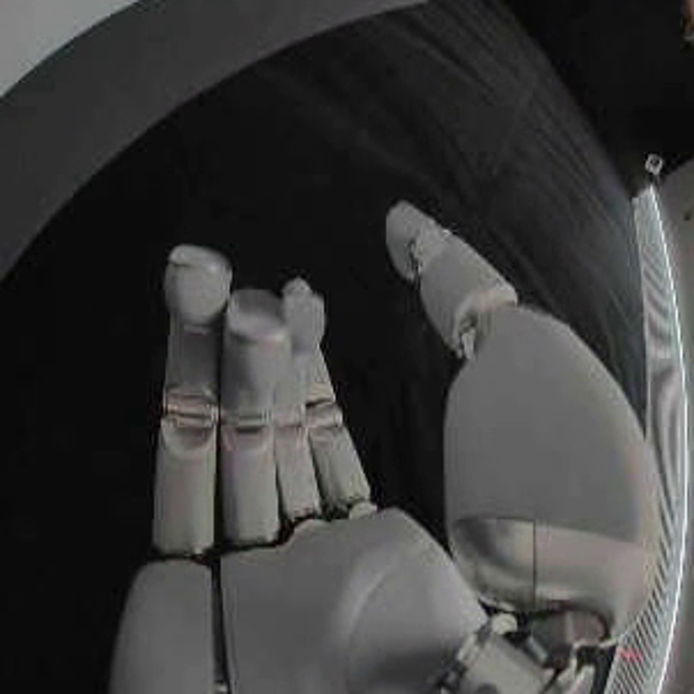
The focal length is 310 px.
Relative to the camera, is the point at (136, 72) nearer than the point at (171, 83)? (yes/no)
Yes.
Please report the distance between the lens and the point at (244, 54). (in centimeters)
27.8
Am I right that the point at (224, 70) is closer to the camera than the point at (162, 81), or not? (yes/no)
No.
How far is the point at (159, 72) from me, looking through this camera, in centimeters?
20.2
